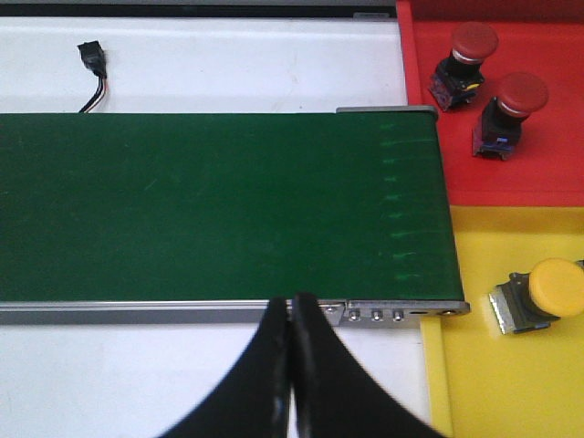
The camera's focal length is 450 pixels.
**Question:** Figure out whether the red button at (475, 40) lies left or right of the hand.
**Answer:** Right

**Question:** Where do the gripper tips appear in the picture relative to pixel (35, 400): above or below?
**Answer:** Above

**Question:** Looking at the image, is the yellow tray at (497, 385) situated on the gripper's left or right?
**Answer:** Right

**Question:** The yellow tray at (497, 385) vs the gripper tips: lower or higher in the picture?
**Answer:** Lower

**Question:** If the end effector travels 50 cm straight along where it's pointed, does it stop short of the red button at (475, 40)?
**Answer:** Nope

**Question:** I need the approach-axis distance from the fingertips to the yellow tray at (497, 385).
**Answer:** 0.167 m

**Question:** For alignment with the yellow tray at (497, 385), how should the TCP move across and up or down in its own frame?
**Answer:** 0.148 m to the right and 0.165 m down

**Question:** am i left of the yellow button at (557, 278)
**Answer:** Yep

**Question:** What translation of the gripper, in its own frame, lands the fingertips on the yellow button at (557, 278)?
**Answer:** 0.165 m to the right, 0.071 m down and 0.156 m forward

